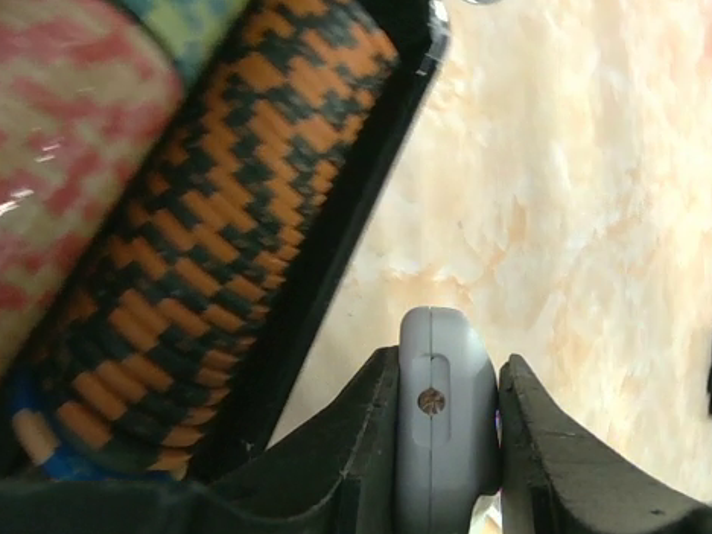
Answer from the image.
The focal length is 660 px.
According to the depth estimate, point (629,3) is 39.0 cm from the camera.
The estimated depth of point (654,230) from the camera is 40.9 cm.
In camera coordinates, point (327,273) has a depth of 17.1 cm.
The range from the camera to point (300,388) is 20.9 cm.
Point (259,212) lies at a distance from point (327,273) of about 2.9 cm.
